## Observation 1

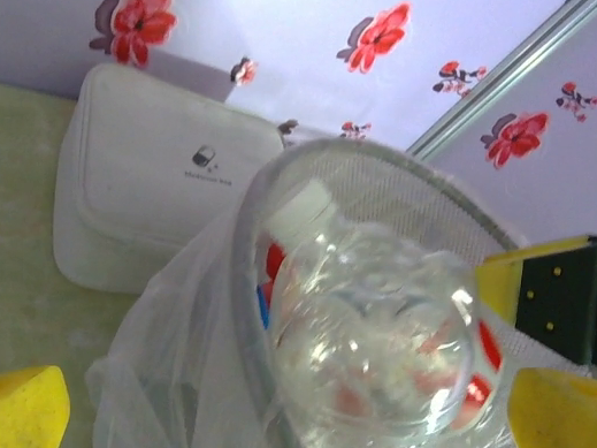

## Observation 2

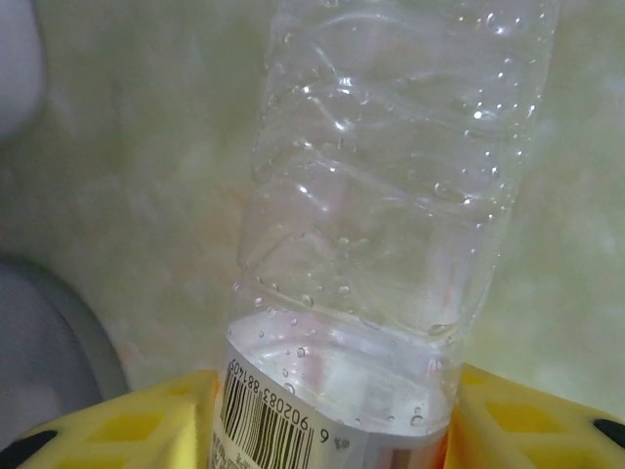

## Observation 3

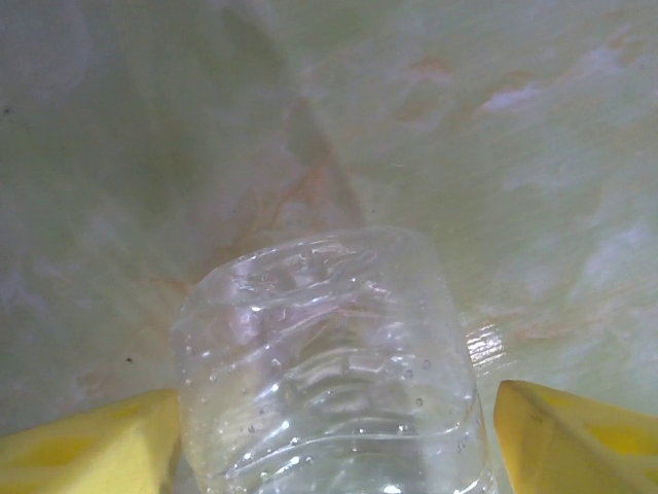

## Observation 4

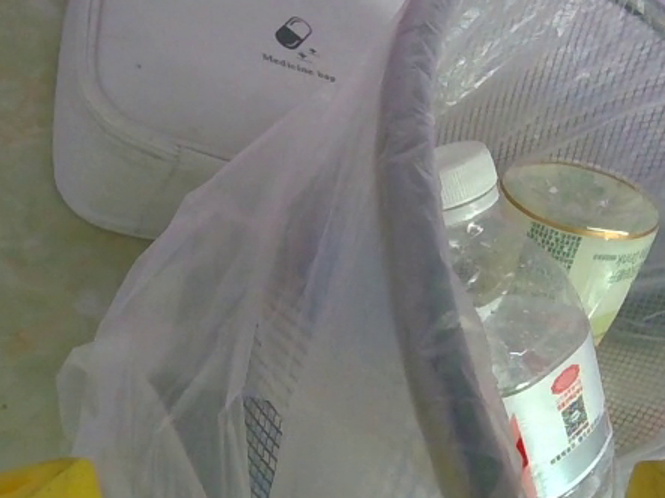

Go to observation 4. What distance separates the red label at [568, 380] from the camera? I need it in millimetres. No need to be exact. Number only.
191
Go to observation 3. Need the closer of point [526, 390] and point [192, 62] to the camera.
point [526, 390]
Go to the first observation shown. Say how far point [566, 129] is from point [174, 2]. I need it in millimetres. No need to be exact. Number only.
629
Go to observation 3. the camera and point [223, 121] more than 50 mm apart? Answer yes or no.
Yes.
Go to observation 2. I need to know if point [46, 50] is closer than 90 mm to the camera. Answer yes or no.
No.
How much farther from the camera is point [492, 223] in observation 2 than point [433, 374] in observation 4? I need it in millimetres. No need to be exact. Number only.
77
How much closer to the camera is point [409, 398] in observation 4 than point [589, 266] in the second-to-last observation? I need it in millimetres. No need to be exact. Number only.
40
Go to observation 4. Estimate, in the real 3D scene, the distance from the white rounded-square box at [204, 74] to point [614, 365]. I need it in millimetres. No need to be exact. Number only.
270
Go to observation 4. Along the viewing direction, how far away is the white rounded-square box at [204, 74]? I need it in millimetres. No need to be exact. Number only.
338
